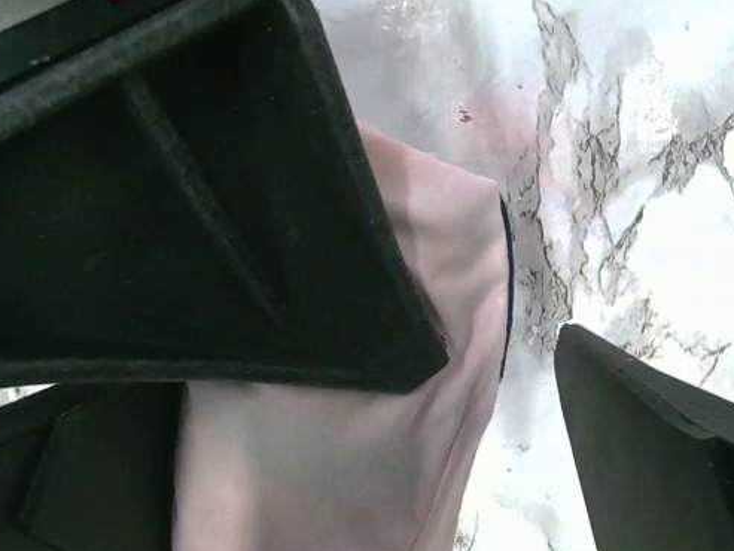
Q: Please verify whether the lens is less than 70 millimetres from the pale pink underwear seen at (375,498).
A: No.
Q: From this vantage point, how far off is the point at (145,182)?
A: 82 millimetres or so.
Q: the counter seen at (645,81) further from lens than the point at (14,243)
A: Yes.
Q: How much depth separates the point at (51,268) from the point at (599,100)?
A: Around 108 millimetres, I think.
